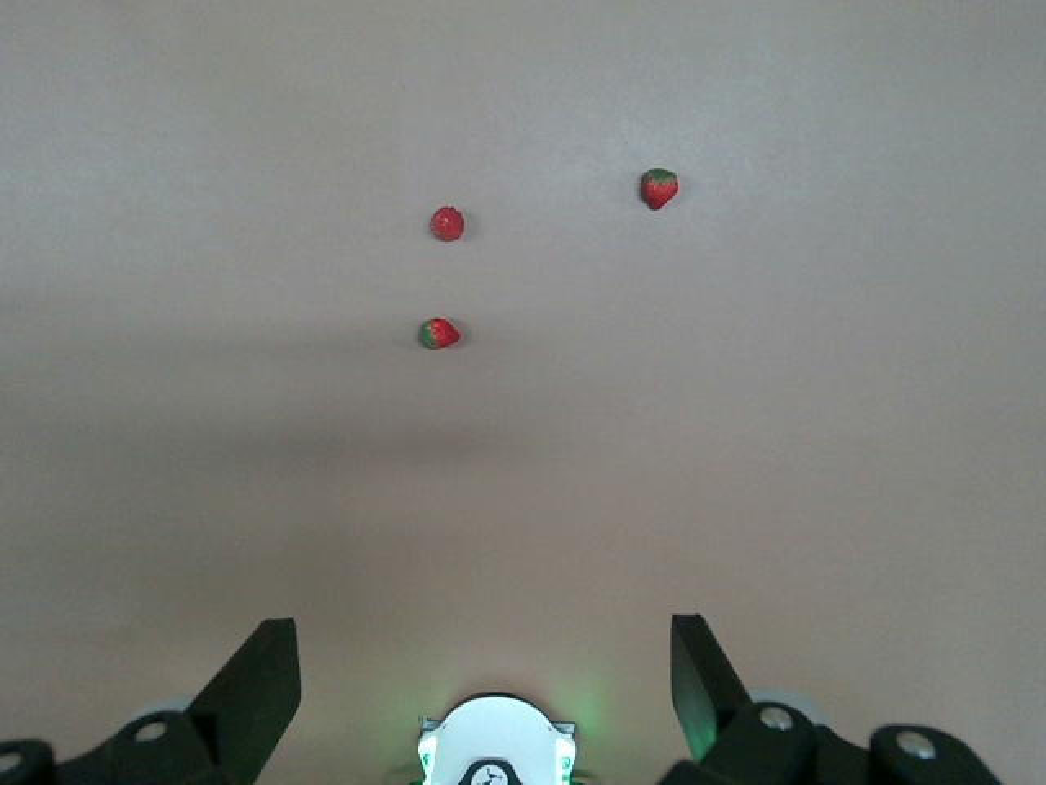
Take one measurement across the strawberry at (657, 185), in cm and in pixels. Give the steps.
Physical size ≈ 3.5 cm
Edge pixels: (644, 199), (672, 171)
Size in pixels = √((672 - 644)² + (199 - 171)²) = 40 px
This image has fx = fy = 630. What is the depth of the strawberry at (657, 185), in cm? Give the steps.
Distance = focal length × physical size / size in pixels = 630 × 3.5 / 40 = 55.1 cm
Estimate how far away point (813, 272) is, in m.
0.625
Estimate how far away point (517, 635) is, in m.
0.742
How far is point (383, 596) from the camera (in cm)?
73.4
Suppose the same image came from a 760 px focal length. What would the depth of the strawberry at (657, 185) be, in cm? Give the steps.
Distance = focal length × physical size / size in pixels = 760 × 3.5 / 40 = 66.5 cm
